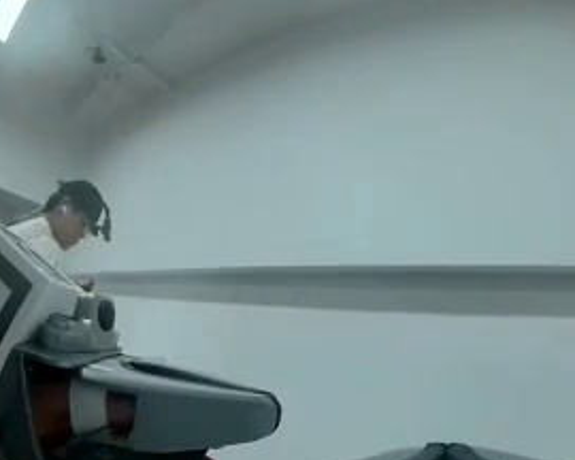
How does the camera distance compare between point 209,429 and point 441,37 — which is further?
point 441,37

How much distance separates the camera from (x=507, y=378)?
838mm

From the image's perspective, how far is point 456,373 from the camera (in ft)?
3.145

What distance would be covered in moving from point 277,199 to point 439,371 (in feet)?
3.405

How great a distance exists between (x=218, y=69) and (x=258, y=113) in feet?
2.712

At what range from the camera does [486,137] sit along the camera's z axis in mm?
1055

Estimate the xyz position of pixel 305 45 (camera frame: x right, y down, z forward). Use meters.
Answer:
(0.035, -1.100, 1.938)

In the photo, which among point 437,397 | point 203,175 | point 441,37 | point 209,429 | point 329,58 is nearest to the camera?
point 209,429

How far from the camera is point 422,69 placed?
136.1 centimetres

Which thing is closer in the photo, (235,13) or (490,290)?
(490,290)

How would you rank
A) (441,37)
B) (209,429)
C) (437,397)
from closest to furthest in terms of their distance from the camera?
1. (209,429)
2. (437,397)
3. (441,37)

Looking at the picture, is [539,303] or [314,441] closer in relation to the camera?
[539,303]

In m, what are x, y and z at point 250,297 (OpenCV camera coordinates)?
(-0.192, 0.324, 1.675)

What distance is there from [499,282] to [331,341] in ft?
2.417

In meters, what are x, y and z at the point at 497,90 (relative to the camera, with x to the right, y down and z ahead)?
(0.787, -0.621, 1.101)

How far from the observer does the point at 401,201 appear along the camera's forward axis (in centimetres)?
117.6

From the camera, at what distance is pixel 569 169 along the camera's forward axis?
0.819m

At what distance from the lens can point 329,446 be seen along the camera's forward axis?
46.54 inches

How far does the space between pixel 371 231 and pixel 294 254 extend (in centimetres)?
35.4

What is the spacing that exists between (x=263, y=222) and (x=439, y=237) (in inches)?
32.90

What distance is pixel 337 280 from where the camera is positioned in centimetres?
139.2

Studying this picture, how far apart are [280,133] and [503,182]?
1143mm

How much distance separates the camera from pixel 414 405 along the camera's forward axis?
3.343 ft
